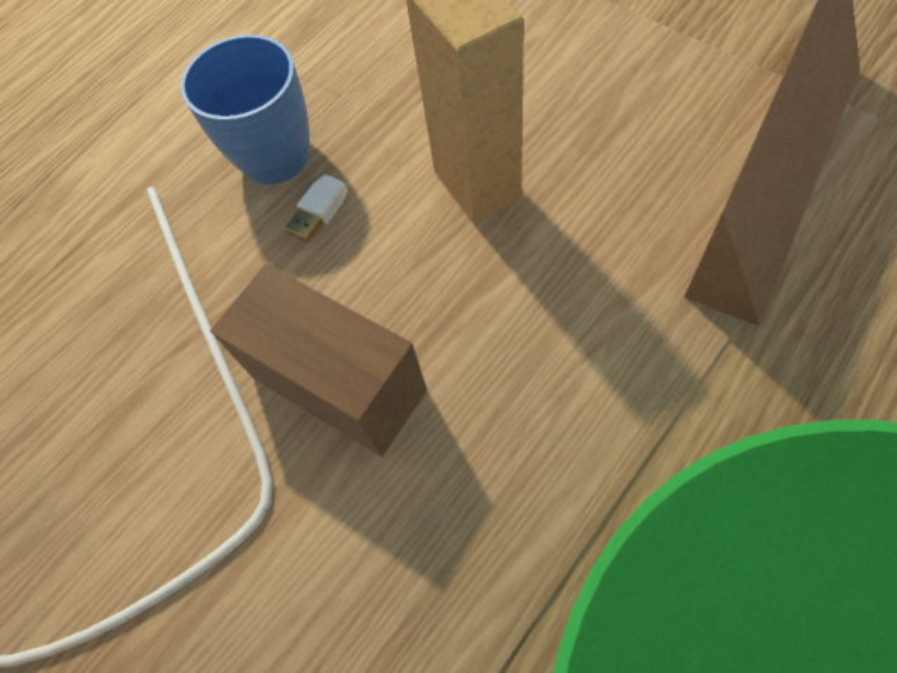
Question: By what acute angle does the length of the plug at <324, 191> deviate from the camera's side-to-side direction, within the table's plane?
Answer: 60°

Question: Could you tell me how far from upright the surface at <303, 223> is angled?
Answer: 89°

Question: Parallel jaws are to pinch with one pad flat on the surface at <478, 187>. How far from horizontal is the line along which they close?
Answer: 0°

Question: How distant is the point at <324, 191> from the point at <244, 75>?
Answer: 0.07 m

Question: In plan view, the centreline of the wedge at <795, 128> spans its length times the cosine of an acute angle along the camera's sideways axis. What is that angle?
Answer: 62°

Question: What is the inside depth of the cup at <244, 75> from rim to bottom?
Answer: 0.04 m

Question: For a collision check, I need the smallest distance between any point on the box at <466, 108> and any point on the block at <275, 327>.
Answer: 0.08 m

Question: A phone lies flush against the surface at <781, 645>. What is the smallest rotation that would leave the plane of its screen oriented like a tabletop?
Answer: 0°

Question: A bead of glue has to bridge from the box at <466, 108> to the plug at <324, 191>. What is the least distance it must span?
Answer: 0.04 m

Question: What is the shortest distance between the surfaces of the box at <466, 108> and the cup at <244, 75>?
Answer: 0.05 m

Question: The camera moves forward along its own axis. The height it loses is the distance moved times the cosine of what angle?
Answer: 26°

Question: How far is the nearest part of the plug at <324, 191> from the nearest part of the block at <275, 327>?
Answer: 0.04 m

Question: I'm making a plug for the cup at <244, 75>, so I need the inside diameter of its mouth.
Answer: 0.04 m

